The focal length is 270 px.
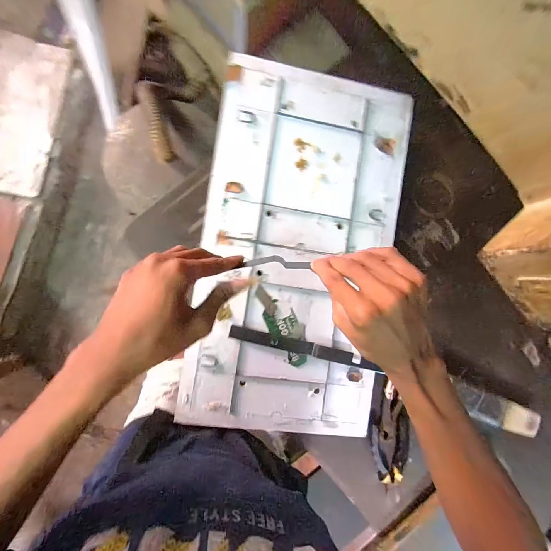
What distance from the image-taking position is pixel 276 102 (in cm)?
46.5

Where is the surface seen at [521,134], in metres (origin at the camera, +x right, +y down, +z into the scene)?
(0.269, -0.155, 0.294)

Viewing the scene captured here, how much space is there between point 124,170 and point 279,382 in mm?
786

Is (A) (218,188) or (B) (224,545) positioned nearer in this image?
(B) (224,545)

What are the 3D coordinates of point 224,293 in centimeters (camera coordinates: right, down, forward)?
(-4.8, 1.7, 25.2)

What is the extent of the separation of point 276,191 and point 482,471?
17.13 inches

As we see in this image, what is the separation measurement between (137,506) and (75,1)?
47.99 inches

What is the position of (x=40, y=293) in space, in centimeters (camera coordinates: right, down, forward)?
(-97.6, 7.3, 111.3)

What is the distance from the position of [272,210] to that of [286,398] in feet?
1.08

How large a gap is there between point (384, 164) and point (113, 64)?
111.3cm

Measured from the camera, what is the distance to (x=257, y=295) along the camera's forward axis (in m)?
0.46

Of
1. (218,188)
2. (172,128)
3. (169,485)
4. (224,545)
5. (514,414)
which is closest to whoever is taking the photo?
(224,545)

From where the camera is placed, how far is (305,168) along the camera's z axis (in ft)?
1.55

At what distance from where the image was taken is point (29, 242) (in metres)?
1.02

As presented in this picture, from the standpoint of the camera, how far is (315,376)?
47.2cm

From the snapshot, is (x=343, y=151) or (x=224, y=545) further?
(x=343, y=151)

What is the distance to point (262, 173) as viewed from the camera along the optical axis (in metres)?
0.46

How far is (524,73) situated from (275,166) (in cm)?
31.8

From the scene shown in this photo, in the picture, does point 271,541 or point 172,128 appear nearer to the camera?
point 271,541

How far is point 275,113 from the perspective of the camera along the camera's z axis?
46.3cm

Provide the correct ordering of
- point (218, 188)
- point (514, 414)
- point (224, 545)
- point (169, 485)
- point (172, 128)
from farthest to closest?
point (172, 128) > point (514, 414) > point (218, 188) > point (169, 485) > point (224, 545)

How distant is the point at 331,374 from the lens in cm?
47.6

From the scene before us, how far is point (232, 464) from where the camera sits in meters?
0.36
